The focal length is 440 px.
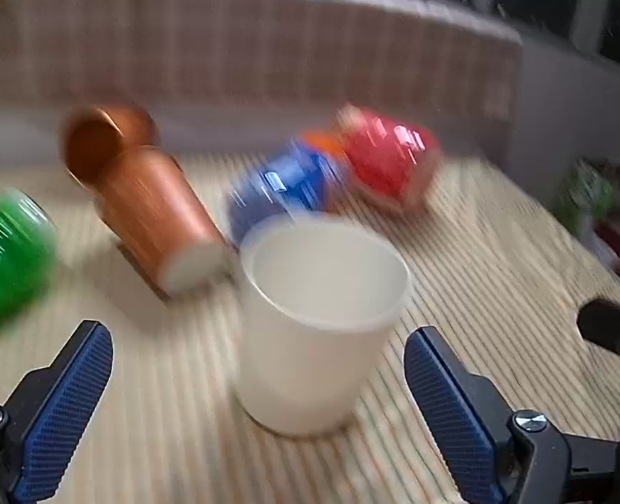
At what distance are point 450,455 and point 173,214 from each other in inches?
8.83

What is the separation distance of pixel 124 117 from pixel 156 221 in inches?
6.46

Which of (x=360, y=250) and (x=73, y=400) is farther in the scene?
(x=360, y=250)

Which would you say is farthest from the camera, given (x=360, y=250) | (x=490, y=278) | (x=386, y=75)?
(x=386, y=75)

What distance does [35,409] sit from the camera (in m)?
0.071

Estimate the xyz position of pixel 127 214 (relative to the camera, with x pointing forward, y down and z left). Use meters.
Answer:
(0.269, -0.024, 0.120)

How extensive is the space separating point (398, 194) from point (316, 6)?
0.713ft

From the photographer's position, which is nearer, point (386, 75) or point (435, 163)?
point (435, 163)

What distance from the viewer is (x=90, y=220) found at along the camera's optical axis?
328 millimetres

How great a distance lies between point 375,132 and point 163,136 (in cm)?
22.3

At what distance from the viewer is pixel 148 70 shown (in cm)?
38.5

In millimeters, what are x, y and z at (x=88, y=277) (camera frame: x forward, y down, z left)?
(279, 20, 154)

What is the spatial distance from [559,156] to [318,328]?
781 mm

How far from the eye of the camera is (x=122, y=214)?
27.1cm

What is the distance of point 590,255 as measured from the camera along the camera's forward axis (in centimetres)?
44.3

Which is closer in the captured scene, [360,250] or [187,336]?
[360,250]

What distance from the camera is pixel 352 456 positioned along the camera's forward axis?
8.53 inches

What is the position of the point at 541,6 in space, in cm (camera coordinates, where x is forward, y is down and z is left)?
(141.1, -97.2, -99.9)

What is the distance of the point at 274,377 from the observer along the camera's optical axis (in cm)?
18.9

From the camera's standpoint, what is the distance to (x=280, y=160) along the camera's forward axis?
34.1 cm

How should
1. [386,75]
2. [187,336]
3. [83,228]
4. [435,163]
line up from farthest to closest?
[386,75] > [435,163] > [83,228] > [187,336]

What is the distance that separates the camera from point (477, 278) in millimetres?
368

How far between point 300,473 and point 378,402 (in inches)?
2.67
